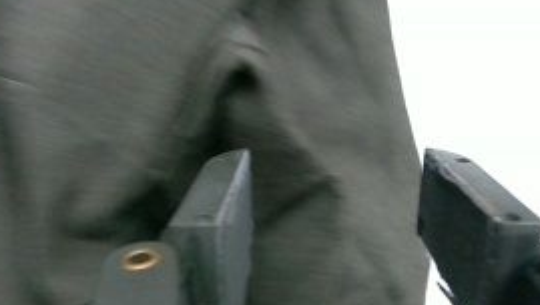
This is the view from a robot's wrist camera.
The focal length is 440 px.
[request] ok so point x=480, y=239 and the cloth at pixel x=125, y=81, which one is further away from the camera in this shot
[reply] cloth at pixel x=125, y=81
[request] Distance of point x=137, y=171 from the lens? [cm] Number only.
[reply] 15.8
